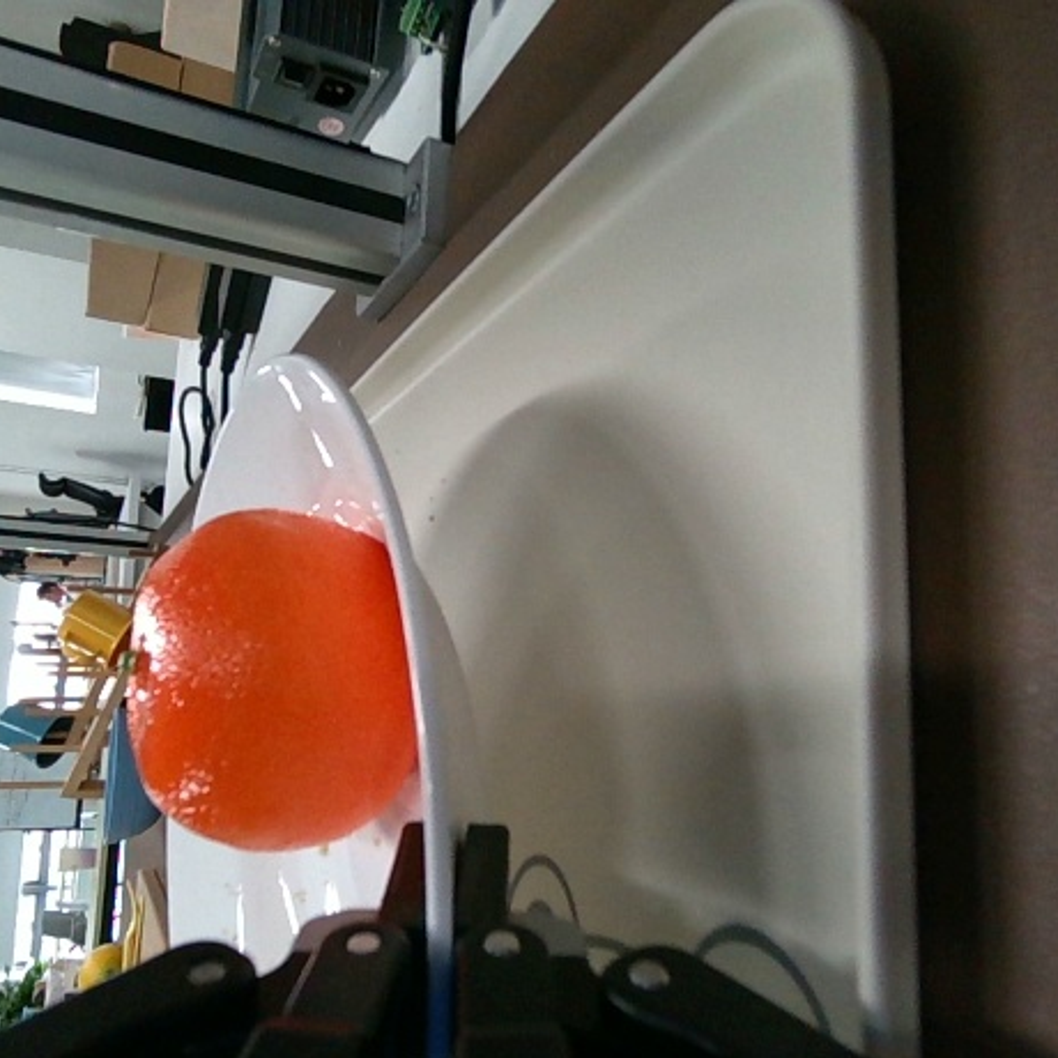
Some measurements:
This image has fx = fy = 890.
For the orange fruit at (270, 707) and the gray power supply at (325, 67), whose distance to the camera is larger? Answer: the gray power supply
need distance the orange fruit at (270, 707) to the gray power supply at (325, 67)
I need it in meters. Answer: about 0.346m
